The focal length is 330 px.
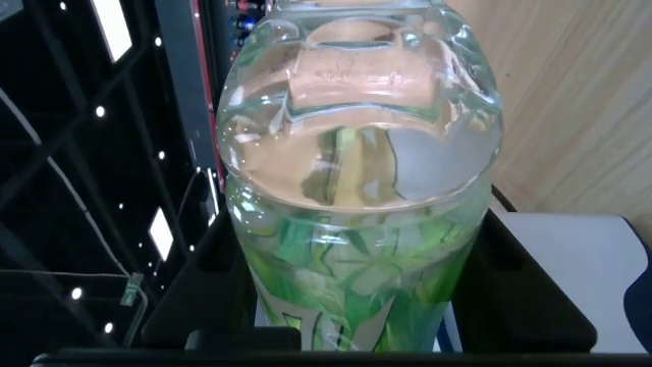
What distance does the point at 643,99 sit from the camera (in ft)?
0.544

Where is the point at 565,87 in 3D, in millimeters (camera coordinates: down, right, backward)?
(-63, 159, -215)

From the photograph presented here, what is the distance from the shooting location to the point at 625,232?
0.139m

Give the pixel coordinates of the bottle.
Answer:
(363, 194)

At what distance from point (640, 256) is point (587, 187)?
75mm

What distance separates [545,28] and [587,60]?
52 millimetres

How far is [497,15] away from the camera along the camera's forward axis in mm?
299

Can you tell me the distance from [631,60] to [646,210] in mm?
78

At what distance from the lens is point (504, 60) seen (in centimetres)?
28.5

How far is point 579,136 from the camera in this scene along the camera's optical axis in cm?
20.3

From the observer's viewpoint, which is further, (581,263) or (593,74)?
(593,74)

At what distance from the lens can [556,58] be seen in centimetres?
22.5

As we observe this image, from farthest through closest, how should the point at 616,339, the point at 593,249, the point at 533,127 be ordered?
1. the point at 533,127
2. the point at 593,249
3. the point at 616,339

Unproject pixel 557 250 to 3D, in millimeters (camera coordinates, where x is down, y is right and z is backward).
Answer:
(26, 93, -130)

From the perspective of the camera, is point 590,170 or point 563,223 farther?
point 590,170

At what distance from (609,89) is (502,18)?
0.460 feet

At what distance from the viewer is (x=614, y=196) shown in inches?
6.96

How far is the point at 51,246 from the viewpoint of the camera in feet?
8.719
